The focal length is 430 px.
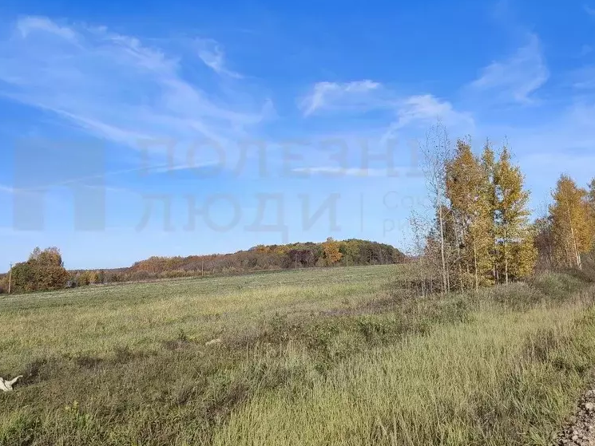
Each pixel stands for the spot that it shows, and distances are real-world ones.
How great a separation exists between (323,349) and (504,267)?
19532 millimetres

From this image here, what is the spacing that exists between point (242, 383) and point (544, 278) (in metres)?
24.7

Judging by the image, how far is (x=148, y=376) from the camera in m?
9.23

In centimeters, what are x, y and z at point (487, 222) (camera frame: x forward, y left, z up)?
(2520, -1045, 9)

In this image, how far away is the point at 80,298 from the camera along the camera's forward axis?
40.7 m

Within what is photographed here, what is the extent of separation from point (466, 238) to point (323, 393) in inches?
789

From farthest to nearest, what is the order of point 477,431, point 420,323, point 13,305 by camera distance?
point 13,305
point 420,323
point 477,431

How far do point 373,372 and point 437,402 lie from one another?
1749 mm

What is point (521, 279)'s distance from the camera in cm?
2853

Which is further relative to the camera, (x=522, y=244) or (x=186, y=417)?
(x=522, y=244)

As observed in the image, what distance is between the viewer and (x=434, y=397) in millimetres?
6829

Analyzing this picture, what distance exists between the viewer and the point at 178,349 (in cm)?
1238

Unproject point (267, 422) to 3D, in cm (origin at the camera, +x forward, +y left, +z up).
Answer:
(587, 42, -260)

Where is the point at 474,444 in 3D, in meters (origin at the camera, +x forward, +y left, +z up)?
(5.46, -2.02, -2.56)

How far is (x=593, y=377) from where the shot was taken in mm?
8061

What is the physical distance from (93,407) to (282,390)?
3110 millimetres

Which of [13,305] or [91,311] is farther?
[13,305]

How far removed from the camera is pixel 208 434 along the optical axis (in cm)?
585

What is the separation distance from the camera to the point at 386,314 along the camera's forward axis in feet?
54.4

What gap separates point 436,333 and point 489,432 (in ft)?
22.5

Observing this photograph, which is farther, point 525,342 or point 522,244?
point 522,244

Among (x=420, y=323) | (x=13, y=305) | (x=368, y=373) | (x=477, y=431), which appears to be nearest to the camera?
(x=477, y=431)

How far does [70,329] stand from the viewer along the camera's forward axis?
60.1ft
